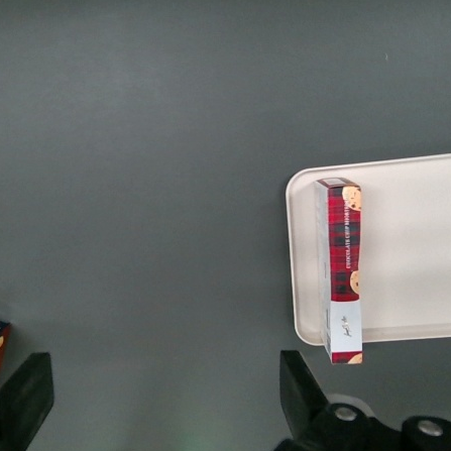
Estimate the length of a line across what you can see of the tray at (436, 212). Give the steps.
Real span ≈ 26.3 cm
Edge pixels: (397, 160), (409, 338)
Span in the image = √((409 - 397)² + (338 - 160)²) = 178 px
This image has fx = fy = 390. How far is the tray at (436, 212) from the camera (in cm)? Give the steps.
Depth = focal length · real span / span in the image = 390 · 26.3 / 178 = 57.6 cm
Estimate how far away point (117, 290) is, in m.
0.605
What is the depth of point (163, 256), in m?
0.587
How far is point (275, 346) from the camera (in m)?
0.600
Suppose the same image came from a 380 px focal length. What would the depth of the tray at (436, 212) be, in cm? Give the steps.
Depth = focal length · real span / span in the image = 380 · 26.3 / 178 = 56.1 cm
